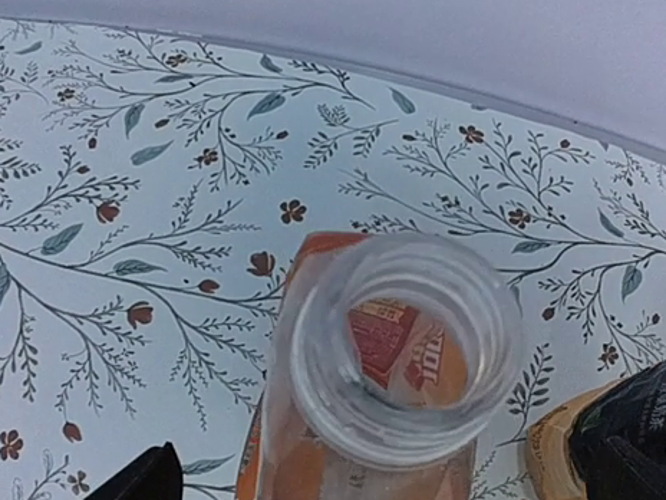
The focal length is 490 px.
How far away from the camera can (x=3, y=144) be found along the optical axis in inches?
12.00

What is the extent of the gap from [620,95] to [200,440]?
1.298 feet

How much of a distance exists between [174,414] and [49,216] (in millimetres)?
153

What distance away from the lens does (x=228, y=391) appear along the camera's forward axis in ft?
0.78

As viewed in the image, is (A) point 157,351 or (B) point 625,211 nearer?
(A) point 157,351

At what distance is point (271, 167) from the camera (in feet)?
1.02

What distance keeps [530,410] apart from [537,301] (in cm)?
6.9

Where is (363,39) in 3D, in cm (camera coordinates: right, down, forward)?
(2.3, -16.9, 36.8)

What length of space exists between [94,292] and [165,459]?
7.60 inches

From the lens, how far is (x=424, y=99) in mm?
355

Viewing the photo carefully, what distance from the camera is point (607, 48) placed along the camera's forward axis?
0.31 m

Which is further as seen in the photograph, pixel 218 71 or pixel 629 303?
pixel 218 71

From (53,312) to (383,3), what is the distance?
309 millimetres

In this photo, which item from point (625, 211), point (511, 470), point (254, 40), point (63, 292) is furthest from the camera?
point (254, 40)

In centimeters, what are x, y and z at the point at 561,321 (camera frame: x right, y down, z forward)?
(13.7, 4.4, 27.0)

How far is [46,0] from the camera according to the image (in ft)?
1.27

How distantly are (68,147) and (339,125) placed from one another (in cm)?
19.5

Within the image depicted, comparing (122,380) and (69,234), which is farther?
(69,234)

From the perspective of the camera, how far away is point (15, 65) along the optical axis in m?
0.35

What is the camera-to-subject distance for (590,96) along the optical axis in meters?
0.36

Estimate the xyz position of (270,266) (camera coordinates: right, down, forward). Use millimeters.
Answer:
(-35, 9, 275)

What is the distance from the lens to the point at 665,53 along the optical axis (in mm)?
297

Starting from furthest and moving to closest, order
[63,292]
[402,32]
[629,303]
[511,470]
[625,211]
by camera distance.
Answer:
1. [402,32]
2. [625,211]
3. [629,303]
4. [63,292]
5. [511,470]
